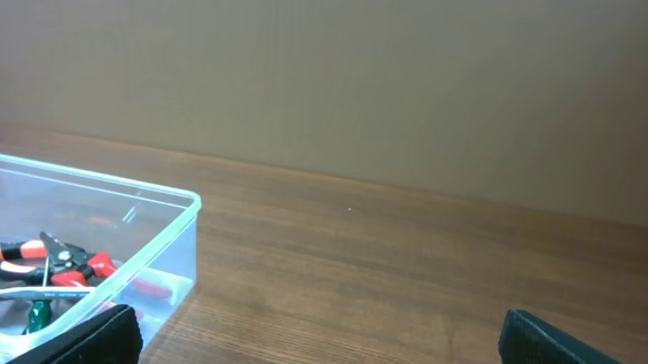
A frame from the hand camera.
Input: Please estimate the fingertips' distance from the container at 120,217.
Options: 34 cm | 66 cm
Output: 34 cm
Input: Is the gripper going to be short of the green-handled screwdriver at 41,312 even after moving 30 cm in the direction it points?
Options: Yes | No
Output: No
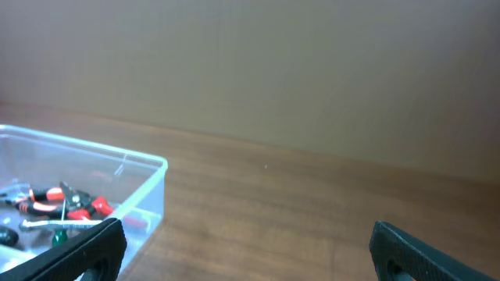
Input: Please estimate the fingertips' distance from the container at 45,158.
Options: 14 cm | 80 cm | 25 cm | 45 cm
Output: 45 cm
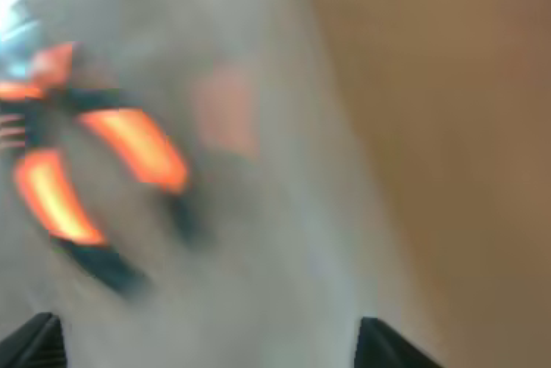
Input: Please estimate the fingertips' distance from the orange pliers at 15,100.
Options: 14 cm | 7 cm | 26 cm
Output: 14 cm
